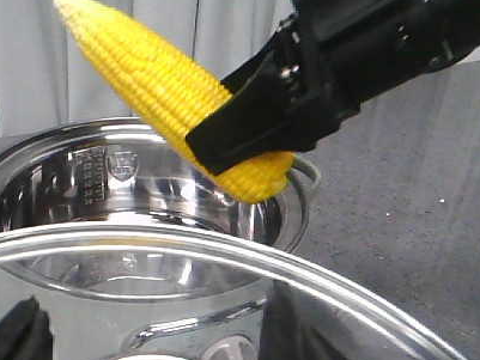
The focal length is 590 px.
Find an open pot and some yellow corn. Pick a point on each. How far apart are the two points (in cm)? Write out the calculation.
Open pot: pixel (84, 189), depth ~ 50.4 cm
Yellow corn: pixel (155, 80), depth ~ 34.4 cm
Gap across the image ~ 8.5 cm
Depth gap = 50.4 - 34.4 = 16.0 cm
Distance = sqrt(gap across the image**2 + depth gap**2) = sqrt(8.5**2 + 16.0**2) = 18.1 cm
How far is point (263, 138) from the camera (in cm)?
31.9
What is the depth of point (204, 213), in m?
0.51
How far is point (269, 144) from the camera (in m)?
0.32
